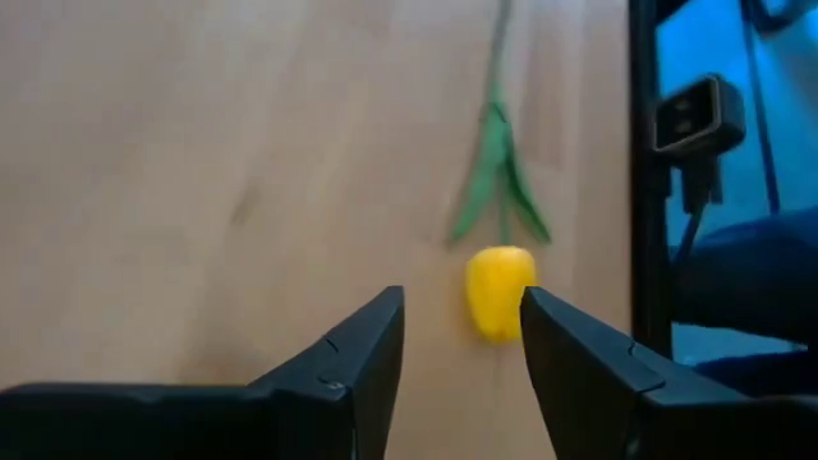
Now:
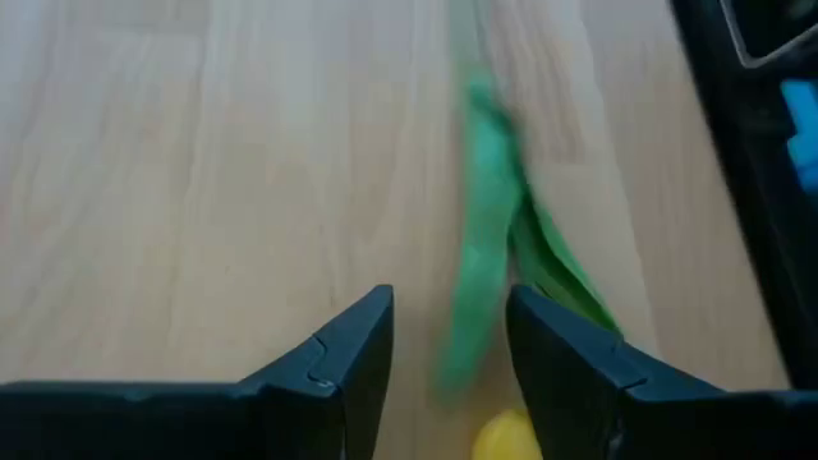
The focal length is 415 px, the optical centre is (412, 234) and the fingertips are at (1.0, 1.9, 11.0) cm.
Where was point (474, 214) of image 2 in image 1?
[478, 166]
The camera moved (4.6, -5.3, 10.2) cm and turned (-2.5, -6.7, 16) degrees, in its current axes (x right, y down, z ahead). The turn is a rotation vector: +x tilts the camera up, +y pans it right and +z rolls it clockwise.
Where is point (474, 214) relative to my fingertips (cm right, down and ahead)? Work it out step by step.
In image 1: (478, 166)
Lens distortion: small
Corrected for the turn = (478, 166) rotated by (2.5, 6.7, -16) degrees = (504, 123)
Shift in y = 123 − 214 = -91 px
Pixels from centre = 123 − 234 = -111 px
Depth = (focal length × move down − pixels from centre × move ahead) ÷ shift = (415 × (-5.3) − (-111) × 10.2) ÷ (-91) = (-2199.5 − (-1132.2)) ÷ (-91) = -1067.3 ÷ (-91) = 11.7 cm
Right of the camera = (x − centre x) × depth ÷ focal length = (474 − 412) × 11.7 ÷ 415 = 1.7 cm
Down from the camera = (y − centre y) × depth ÷ focal length = (214 − 234) × 11.7 ÷ 415 = -0.6 cm
Offset = (right, down, depth) − fingertips = (1.7, -0.6, 11.7) − (1.0, 1.9, 11.0) = (0.7, -2.5, 0.7) cm
Would the fingertips close on that exact spot? no
